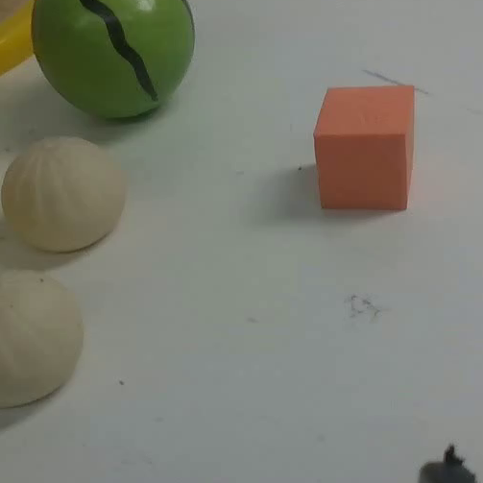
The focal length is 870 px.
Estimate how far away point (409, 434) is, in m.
0.264
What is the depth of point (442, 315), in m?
0.295
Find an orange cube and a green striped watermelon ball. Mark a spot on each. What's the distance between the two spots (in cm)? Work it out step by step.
Orange cube: pixel (363, 129), depth: about 32.2 cm
Green striped watermelon ball: pixel (111, 11), depth: about 37.8 cm
Offset in the image plane: about 11.7 cm
Depth offset = 37.8 - 32.2 = 5.6 cm
Total distance = sqrt(offset in the image plane^2 + depth offset^2) = sqrt(11.7^2 + 5.6^2) = 13.0 cm
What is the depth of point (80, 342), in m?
0.306
